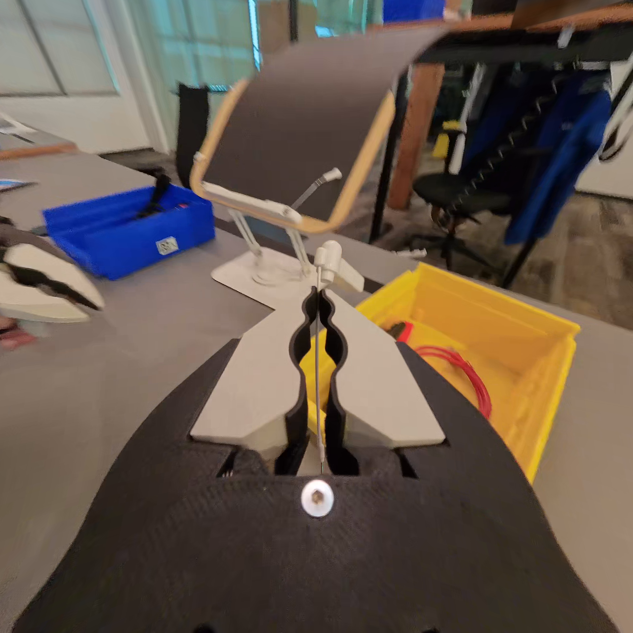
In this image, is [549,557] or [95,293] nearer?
[549,557]

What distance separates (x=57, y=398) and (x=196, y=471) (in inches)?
17.18

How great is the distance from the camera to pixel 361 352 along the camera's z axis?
90 millimetres

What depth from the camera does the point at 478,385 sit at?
35.4 centimetres

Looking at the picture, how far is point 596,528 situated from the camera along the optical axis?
256 mm

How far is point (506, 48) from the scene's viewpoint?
1.120 meters

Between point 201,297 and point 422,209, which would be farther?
point 422,209

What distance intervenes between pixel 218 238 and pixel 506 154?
4.891 ft

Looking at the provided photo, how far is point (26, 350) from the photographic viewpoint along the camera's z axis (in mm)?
409

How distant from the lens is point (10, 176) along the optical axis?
1.150 metres

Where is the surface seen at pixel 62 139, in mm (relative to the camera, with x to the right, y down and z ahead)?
(-1514, -1055, 1585)

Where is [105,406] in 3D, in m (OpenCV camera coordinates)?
(-0.272, 0.116, 0.343)

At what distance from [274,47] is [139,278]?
3.956 metres

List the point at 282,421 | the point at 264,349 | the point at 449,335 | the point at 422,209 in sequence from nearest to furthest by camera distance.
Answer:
the point at 282,421
the point at 264,349
the point at 449,335
the point at 422,209

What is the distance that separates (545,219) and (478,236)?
0.915 metres

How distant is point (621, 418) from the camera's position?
13.43 inches

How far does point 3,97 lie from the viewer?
3242 millimetres

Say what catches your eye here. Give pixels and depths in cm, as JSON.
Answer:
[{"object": "thin grey metal rod", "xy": [316, 368], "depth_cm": 20.0}]
